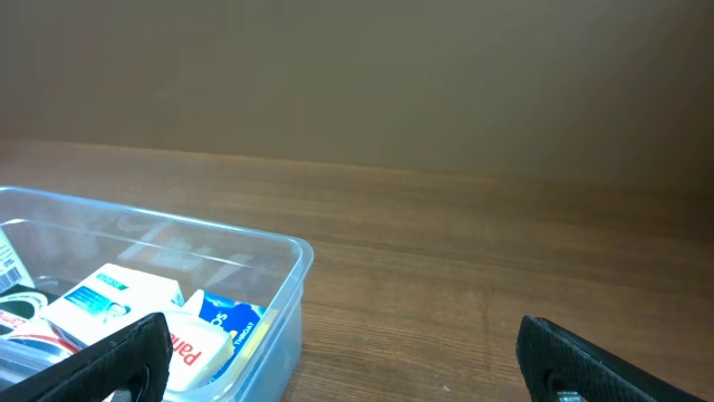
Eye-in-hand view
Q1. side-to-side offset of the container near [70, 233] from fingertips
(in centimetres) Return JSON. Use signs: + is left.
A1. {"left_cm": 26.4}

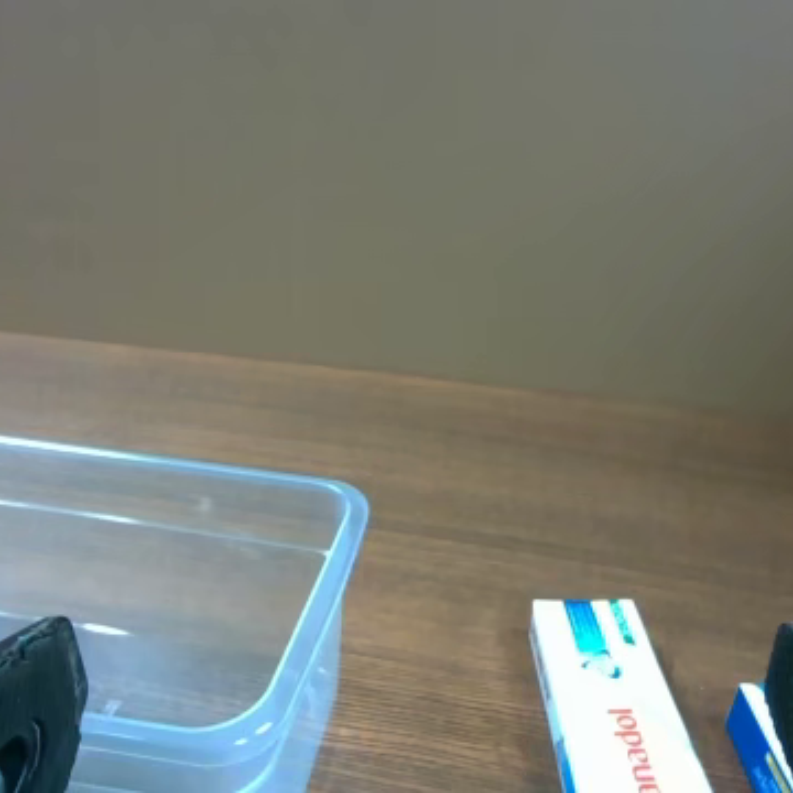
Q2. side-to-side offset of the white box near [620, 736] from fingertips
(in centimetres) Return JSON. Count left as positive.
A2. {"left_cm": -6.9}

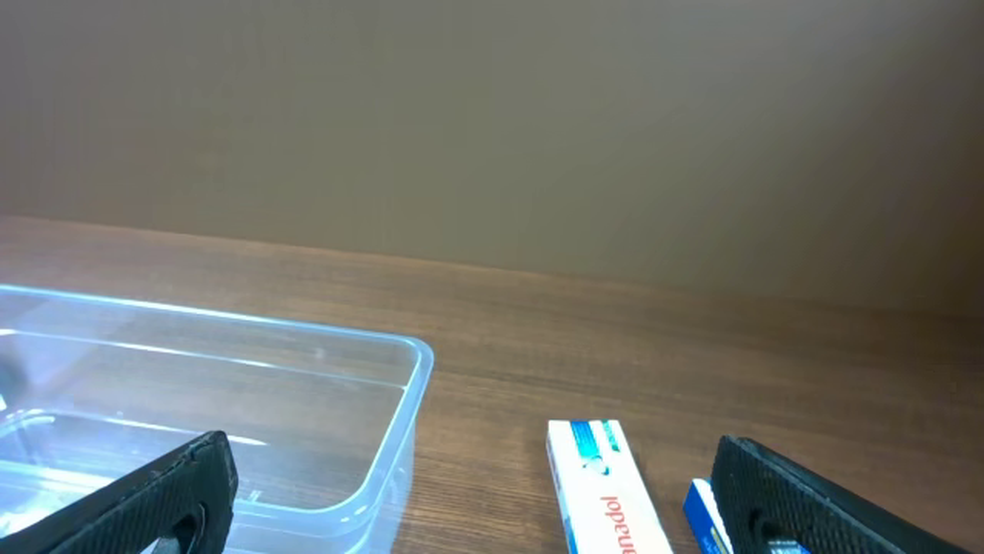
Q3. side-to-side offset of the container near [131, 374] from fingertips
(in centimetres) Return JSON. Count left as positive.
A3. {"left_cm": 23.7}

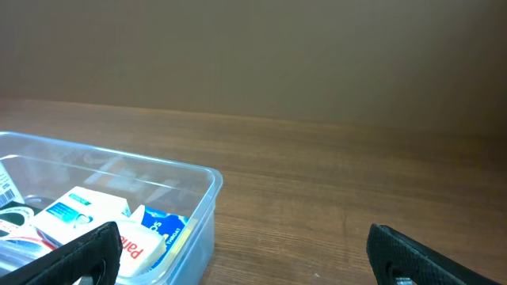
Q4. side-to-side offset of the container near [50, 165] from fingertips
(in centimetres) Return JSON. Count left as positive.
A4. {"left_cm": 26.6}

